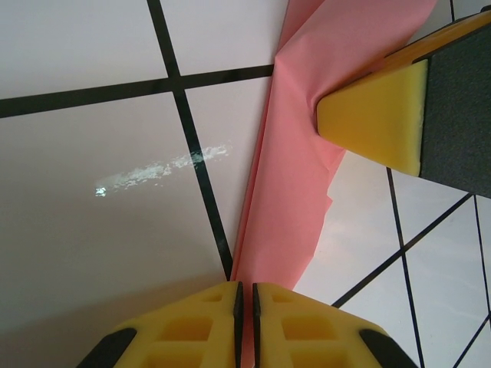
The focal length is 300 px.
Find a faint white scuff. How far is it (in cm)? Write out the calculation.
Position in the image: (154, 172)
Edges: (95, 190), (231, 147)
Size in the image = sqrt((231 - 95)^2 + (190 - 147)^2) = 143 px
Actual size: about 4.3 cm
Depth = focal length * actual size / size in the image = 300 * 4.3 / 143 = 9.0 cm
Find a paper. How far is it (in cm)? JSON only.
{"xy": [333, 40], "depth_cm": 10.5}
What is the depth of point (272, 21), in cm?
11.0
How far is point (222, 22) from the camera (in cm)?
9.8
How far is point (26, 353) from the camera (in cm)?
7.0
